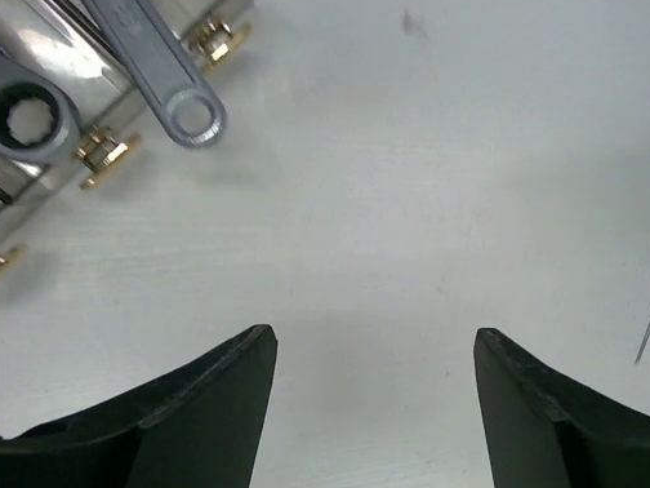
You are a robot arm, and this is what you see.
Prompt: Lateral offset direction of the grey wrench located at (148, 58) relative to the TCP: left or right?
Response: left

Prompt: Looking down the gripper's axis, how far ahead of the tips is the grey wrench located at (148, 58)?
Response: 12.4 cm

